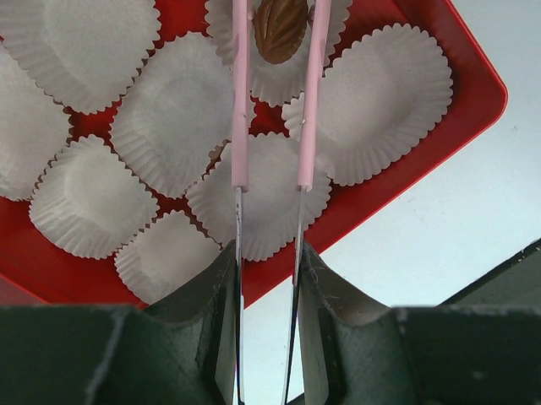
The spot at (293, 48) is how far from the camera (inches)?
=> 5.8 in from the camera.
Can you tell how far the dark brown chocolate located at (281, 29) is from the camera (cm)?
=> Estimated at 14.0 cm.
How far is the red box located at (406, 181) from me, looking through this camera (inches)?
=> About 6.1 in.
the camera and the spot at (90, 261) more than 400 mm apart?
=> No.
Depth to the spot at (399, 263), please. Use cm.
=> Its depth is about 24.8 cm.
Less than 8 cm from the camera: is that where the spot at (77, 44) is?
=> No.
